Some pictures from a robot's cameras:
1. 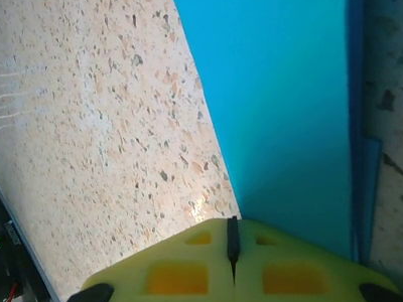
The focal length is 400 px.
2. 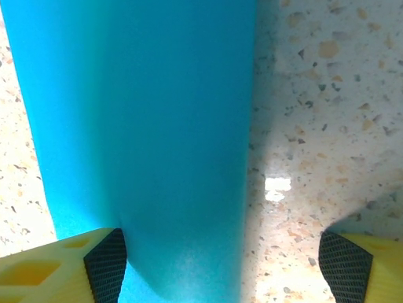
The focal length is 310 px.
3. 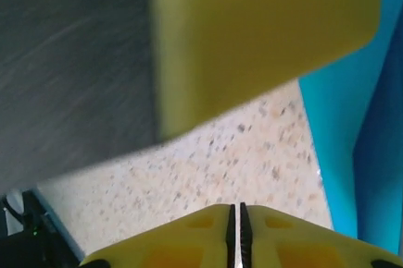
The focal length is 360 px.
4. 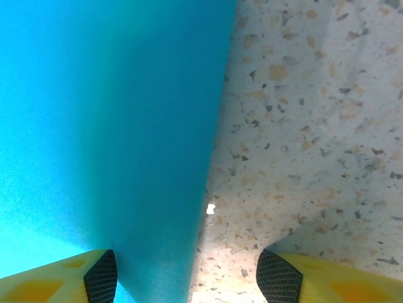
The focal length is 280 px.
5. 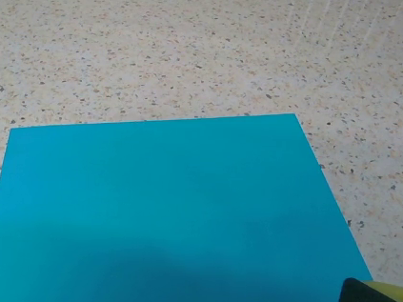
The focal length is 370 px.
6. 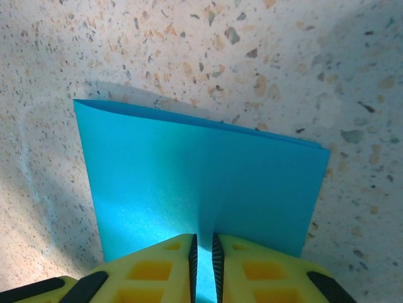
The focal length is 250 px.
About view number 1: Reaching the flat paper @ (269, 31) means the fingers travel 6 millimeters to the right, 51 millimeters up and 0 millimeters back.
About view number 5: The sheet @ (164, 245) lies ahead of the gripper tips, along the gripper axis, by 83 millimeters.
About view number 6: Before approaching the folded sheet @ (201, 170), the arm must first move 2 millimeters to the left and 31 millimeters up.
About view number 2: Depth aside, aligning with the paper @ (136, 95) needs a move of 26 millimeters to the left and 42 millimeters up.
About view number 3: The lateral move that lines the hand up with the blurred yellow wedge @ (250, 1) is 1 millimeter to the right.
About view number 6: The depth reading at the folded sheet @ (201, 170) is 82 millimeters.
